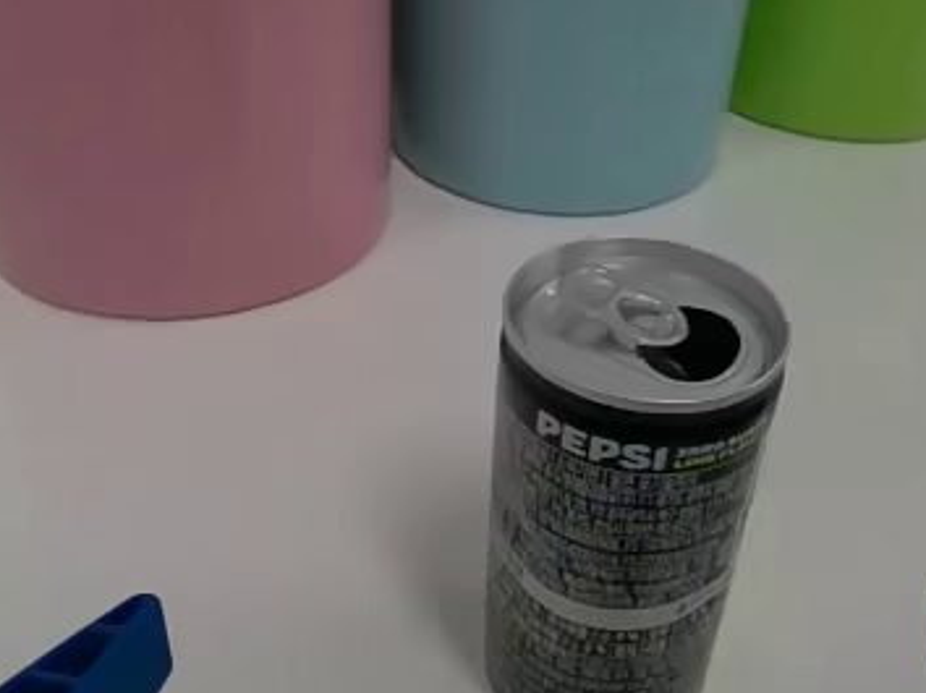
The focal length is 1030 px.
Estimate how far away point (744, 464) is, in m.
0.185
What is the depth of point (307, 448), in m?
0.302
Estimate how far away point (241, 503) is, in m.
0.282
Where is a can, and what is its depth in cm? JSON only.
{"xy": [631, 532], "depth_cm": 18.3}
